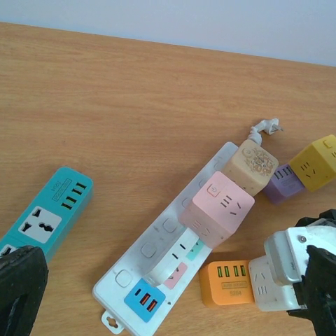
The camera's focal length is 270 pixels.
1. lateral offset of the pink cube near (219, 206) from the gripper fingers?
Right by 5.0 cm.
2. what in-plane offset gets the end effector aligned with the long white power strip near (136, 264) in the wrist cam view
Left by 4.2 cm and down by 16.1 cm.
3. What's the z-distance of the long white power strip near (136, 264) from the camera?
About 30.6 cm.
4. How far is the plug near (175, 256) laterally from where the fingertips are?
Right by 0.1 cm.
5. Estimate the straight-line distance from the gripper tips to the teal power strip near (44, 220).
About 25.5 cm.
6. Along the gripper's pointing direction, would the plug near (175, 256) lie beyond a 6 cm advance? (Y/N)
Y.
